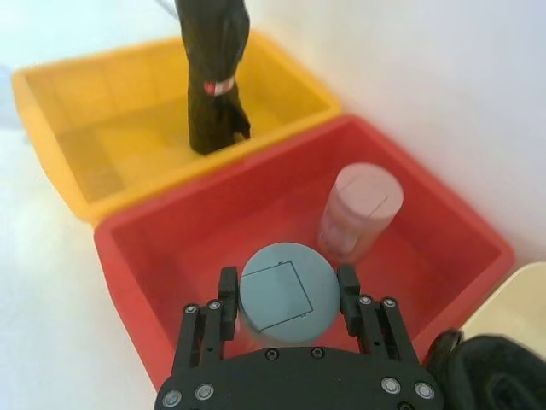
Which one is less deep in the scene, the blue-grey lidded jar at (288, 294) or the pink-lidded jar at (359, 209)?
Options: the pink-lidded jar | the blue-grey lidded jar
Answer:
the blue-grey lidded jar
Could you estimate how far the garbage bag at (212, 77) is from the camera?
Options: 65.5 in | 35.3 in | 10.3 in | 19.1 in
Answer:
10.3 in
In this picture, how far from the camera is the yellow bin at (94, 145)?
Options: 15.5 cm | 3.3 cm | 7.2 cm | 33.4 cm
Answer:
33.4 cm
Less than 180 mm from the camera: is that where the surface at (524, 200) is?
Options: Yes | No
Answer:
No
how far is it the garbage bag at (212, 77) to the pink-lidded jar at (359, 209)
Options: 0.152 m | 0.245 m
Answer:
0.152 m
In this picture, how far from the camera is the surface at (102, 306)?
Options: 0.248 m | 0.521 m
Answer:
0.248 m
